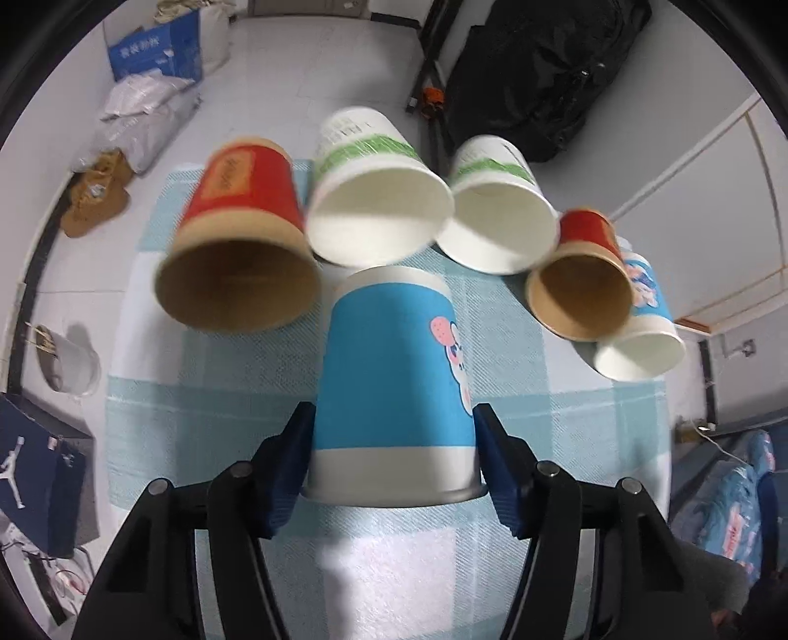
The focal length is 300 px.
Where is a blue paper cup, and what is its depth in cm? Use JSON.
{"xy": [395, 438], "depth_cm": 8.2}
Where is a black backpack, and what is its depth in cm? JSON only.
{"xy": [512, 101], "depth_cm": 30.4}
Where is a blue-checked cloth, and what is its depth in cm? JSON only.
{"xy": [192, 400], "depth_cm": 12.4}
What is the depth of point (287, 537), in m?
0.117
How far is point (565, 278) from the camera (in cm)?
19.6
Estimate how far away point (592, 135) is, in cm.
31.1
